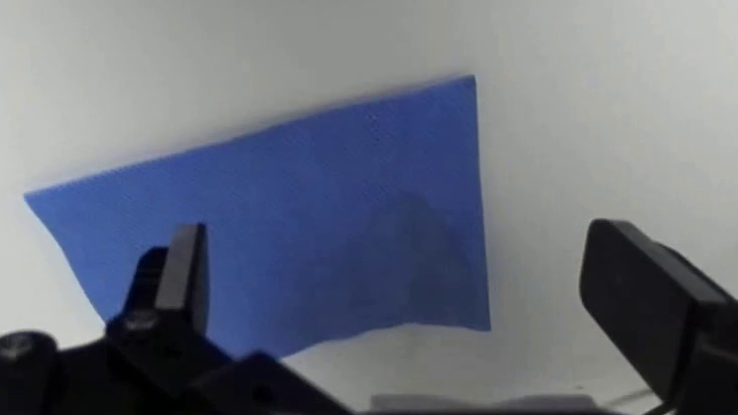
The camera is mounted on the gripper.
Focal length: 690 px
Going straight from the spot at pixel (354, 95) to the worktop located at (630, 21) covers 14.3 cm.
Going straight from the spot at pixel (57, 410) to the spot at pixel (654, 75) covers 37.1 cm.
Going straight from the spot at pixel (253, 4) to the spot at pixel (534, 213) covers 22.5 cm.
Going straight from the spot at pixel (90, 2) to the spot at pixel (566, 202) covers 30.3 cm.
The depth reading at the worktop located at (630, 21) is 37.1 cm.
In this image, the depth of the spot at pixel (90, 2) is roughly 29.8 cm.
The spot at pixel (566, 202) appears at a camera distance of 44.9 cm.
